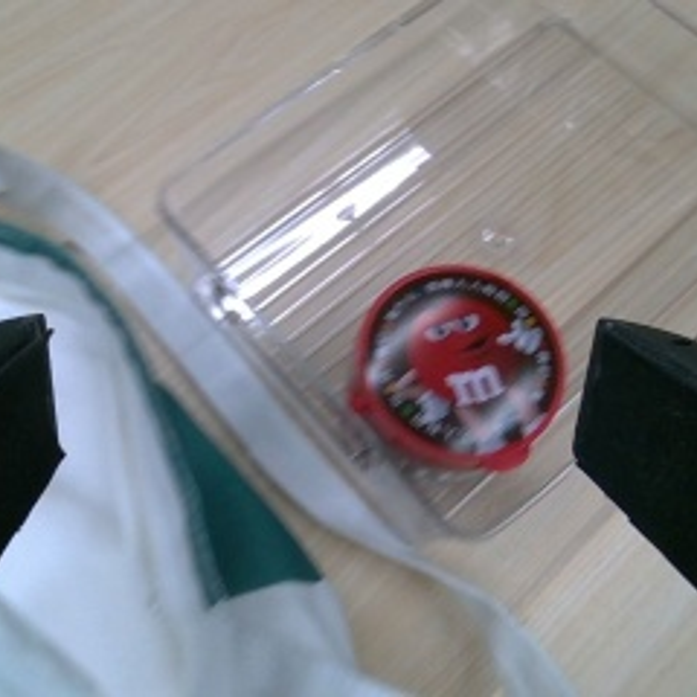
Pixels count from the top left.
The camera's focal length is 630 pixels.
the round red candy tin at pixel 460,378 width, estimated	6.2 centimeters
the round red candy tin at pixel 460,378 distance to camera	19.0 centimeters
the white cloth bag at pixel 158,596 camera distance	18.5 centimeters
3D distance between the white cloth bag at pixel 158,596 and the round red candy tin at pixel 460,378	11.0 centimeters
